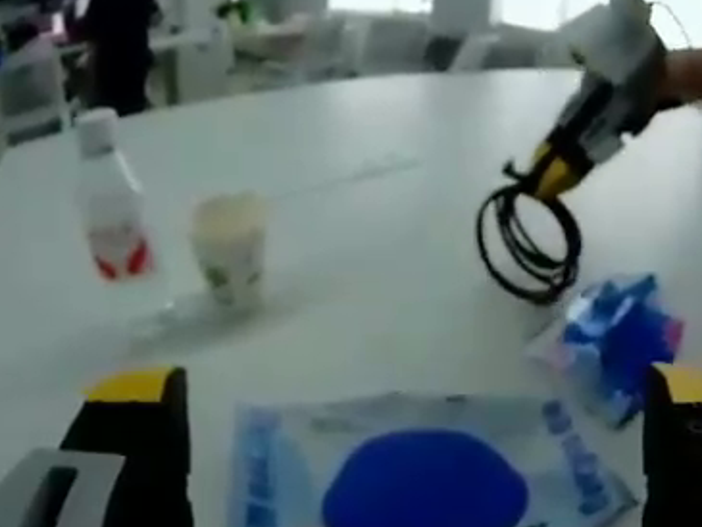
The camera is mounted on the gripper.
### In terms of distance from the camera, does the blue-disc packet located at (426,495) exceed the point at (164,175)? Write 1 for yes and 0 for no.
0

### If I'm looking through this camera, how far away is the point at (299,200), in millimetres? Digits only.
498

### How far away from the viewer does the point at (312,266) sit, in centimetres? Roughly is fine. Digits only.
39

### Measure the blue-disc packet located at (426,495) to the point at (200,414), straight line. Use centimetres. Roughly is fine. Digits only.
15

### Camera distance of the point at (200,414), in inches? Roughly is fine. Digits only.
10

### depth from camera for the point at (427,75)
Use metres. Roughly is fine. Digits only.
1.24

